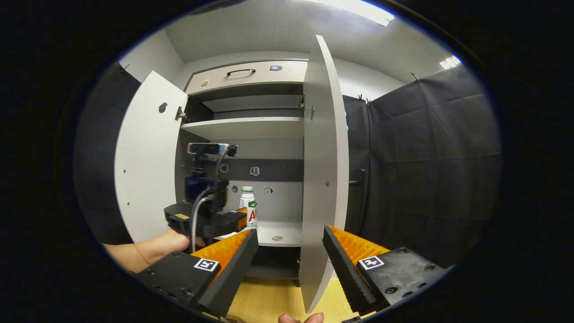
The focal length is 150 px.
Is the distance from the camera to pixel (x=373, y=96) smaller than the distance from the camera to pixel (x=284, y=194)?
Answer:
No
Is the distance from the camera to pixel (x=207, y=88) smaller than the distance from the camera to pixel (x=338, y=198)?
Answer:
No
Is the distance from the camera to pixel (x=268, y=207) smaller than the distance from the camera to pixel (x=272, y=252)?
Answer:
No
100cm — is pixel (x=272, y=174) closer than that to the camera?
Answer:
Yes
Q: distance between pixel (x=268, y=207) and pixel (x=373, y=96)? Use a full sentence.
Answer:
In the real scene, pixel (x=268, y=207) and pixel (x=373, y=96) are separated by 162.5cm, point to point.
